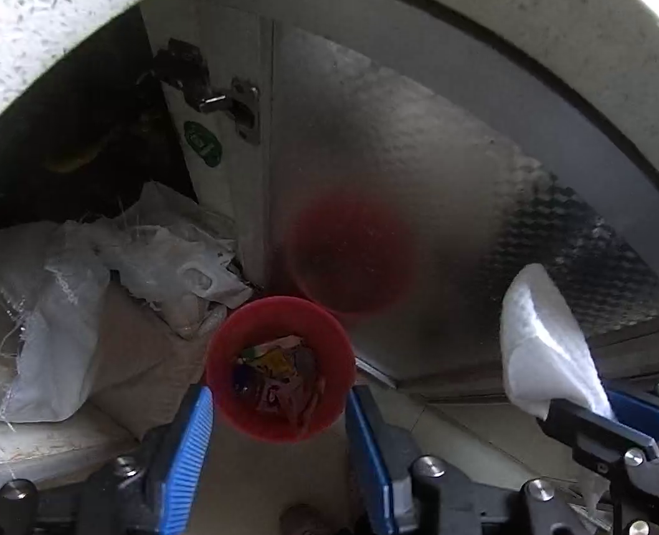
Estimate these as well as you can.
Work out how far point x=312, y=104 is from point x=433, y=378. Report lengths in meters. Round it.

Straight line: 0.48m.

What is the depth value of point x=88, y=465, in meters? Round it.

Around 0.36m.

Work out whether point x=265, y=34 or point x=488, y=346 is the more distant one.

Point x=488, y=346 lies farther out.

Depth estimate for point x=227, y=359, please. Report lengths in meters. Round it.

It's 0.62m away.

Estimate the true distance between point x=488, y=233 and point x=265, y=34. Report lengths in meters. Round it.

That's roughly 0.18m.

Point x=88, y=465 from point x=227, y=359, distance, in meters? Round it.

That's roughly 0.30m.

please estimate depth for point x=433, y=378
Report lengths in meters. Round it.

Somewhere near 0.57m.

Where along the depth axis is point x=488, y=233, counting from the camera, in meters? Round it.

About 0.23m from the camera.

